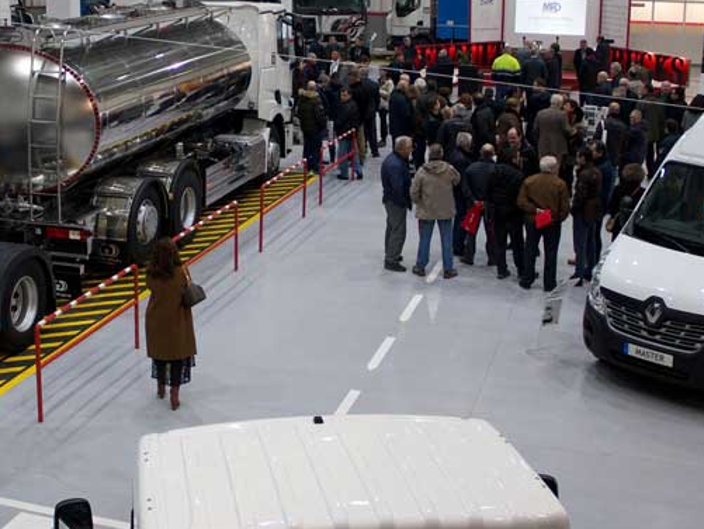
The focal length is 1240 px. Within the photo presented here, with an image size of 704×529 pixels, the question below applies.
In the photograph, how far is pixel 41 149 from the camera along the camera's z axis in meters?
12.6

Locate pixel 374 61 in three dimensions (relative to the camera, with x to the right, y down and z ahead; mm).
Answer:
(681, -6130, 37389)

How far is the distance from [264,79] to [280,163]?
1995 millimetres

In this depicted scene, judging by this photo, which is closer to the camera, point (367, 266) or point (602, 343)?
point (602, 343)

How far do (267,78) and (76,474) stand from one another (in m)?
11.2

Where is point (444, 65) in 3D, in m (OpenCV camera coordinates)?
(1.87, -4.03, 25.22)

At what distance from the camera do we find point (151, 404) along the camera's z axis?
34.1 ft

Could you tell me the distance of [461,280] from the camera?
47.6 ft

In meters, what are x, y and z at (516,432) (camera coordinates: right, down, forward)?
(1.30, 1.33, 10.21)

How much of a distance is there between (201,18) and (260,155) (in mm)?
2169

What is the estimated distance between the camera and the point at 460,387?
11.2m

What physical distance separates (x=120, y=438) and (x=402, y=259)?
610 cm

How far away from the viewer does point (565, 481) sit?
9370 millimetres

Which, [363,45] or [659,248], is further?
[363,45]

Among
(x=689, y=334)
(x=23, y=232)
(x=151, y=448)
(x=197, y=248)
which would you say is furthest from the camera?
(x=197, y=248)

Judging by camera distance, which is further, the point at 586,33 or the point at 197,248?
the point at 586,33

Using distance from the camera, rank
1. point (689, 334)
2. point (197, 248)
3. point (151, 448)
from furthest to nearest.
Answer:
1. point (197, 248)
2. point (689, 334)
3. point (151, 448)

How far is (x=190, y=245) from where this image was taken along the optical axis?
1579 centimetres

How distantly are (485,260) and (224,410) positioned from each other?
226 inches

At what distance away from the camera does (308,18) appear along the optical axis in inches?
1390

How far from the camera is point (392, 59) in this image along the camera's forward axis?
33.5 meters

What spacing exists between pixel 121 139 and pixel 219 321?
8.18 feet

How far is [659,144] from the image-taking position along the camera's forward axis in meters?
19.4
